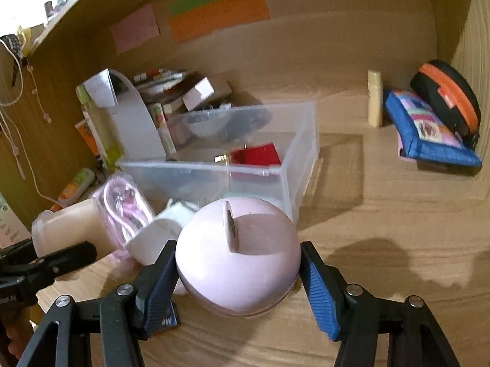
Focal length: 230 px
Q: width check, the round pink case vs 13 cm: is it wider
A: no
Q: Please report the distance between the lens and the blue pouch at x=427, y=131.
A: 19.7 cm
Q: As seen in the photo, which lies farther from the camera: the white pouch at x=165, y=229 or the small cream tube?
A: the small cream tube
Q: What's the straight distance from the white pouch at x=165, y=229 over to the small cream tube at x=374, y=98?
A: 36.5 cm
